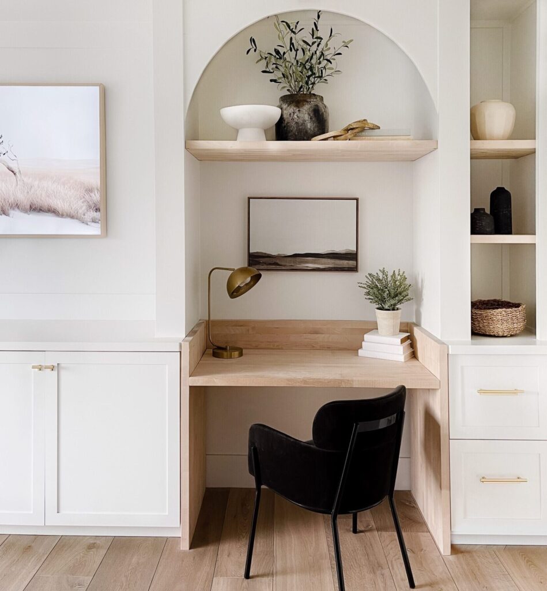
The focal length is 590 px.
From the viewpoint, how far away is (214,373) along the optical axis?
2.45 metres

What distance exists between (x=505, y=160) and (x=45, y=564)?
2.77 meters

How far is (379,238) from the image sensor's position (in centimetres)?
303

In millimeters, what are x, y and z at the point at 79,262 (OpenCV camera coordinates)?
(-995, -170, 3006)

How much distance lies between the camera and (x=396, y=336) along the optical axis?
2.75m

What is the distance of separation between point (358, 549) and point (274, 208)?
65.1 inches

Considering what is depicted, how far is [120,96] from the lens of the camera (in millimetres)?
2934

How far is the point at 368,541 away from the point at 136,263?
172cm

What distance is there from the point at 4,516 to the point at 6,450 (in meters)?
0.29

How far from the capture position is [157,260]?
2574 mm

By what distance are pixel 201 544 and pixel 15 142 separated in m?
2.11

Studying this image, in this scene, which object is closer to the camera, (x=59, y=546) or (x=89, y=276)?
(x=59, y=546)

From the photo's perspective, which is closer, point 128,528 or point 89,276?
point 128,528

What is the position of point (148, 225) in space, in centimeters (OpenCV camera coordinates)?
(-64, -36, 298)

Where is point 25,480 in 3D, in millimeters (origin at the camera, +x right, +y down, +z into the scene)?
(-1050, 783, 2479)

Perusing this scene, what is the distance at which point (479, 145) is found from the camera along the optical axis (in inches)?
100.0

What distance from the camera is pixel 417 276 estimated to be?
2.94 metres

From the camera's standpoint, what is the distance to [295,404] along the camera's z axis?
307 cm

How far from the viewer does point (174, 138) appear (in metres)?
2.54

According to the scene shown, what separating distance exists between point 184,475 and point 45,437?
609 mm

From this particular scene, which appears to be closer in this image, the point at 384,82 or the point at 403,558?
the point at 403,558
